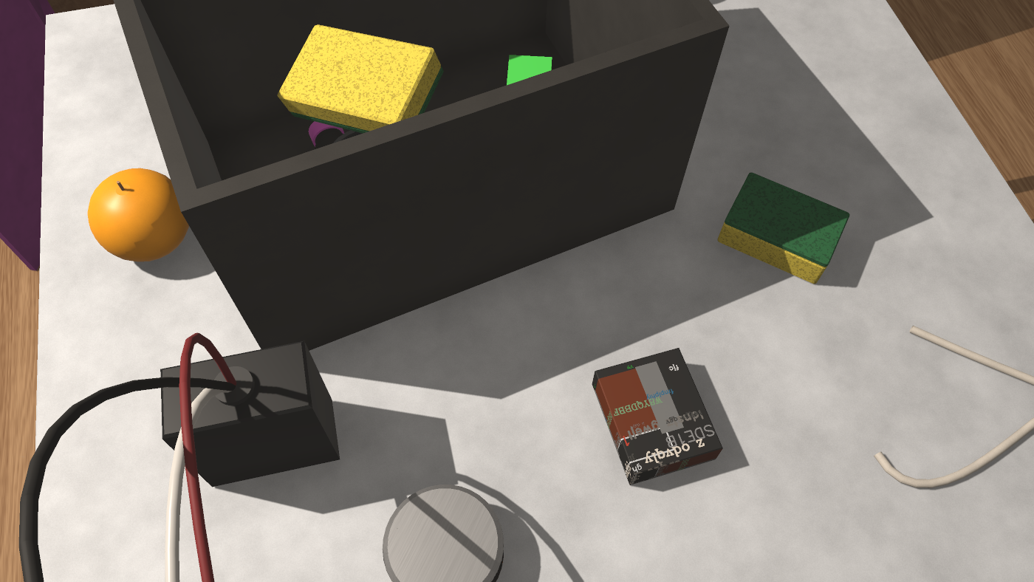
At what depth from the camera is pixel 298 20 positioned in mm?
734

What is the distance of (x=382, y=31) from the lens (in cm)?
78.5

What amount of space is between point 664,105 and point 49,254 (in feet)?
1.781

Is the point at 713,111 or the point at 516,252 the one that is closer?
the point at 516,252

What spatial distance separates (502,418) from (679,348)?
15.1 centimetres

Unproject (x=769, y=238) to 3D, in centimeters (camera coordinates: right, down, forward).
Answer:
(21.4, -4.5, 71.9)

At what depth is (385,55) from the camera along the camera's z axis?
26.54 inches

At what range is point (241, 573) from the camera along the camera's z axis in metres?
0.614

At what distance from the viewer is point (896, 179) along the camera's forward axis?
79.5 cm

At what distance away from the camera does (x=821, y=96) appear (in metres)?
0.845

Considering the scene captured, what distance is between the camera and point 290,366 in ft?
1.881

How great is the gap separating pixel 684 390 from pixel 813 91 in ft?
1.231

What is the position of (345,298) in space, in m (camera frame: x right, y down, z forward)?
(-0.133, 0.005, 0.659)

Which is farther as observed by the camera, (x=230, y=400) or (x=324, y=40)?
(x=324, y=40)

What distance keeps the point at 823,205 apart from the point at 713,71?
0.189m

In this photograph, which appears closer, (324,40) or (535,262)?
(324,40)

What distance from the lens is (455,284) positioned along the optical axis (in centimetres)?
71.6
